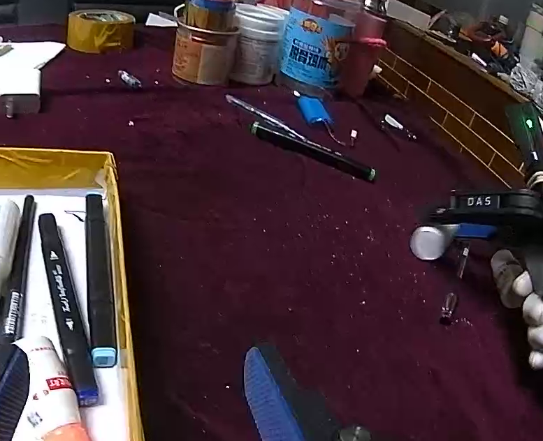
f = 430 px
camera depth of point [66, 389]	0.17 meters
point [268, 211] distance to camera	0.37 meters
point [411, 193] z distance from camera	0.49 meters
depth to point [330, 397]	0.24 meters
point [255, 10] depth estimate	0.57 meters
